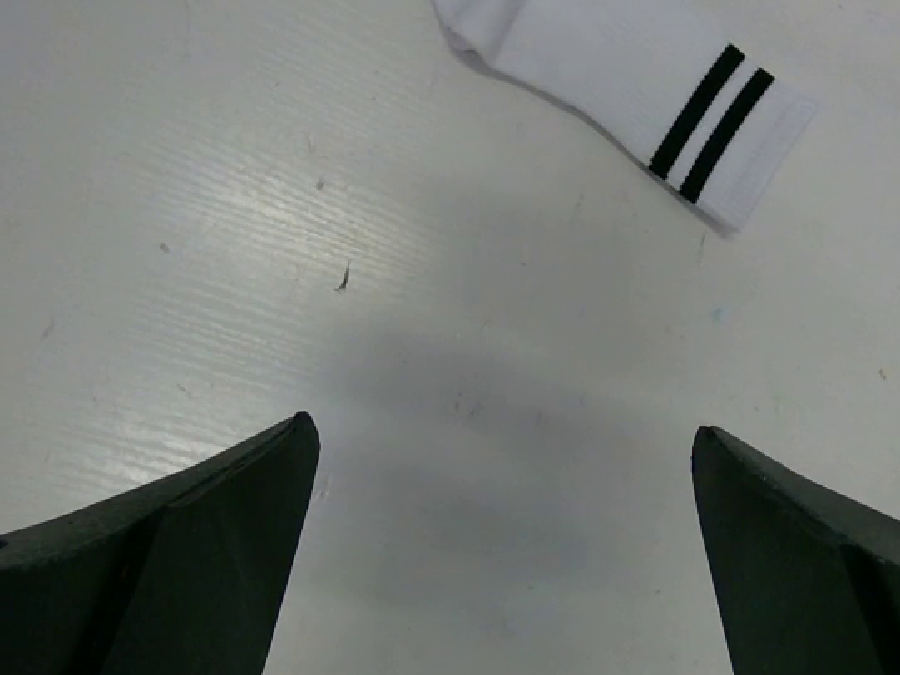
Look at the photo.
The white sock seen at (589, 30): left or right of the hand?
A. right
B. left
A
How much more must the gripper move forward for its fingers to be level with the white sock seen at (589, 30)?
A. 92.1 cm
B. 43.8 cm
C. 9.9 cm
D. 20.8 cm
D
